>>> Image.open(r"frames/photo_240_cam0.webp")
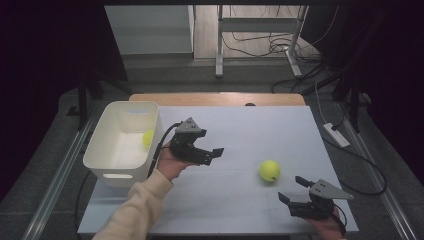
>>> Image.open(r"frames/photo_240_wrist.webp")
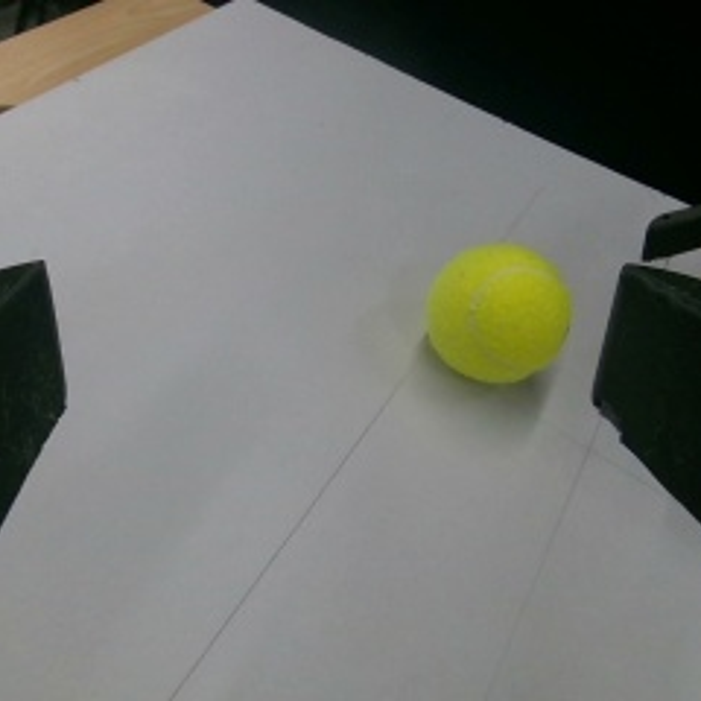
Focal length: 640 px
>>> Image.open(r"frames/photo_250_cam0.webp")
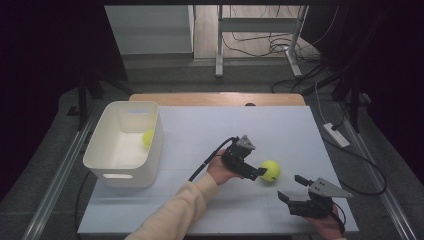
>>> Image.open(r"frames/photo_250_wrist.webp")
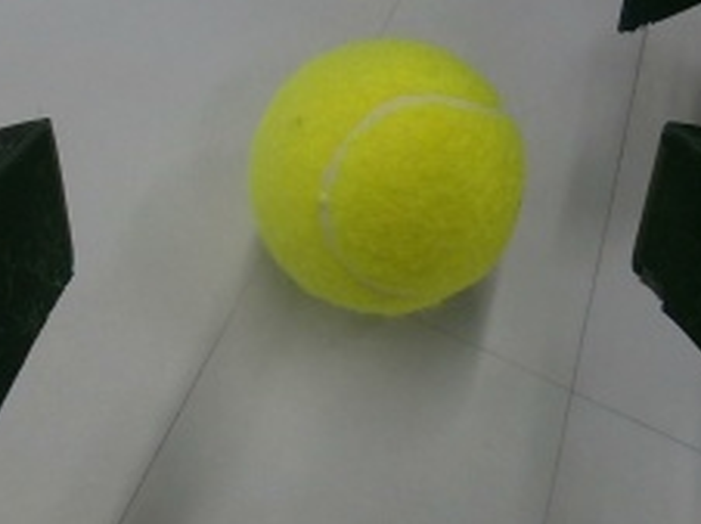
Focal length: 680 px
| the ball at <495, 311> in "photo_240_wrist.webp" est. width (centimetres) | 6 |
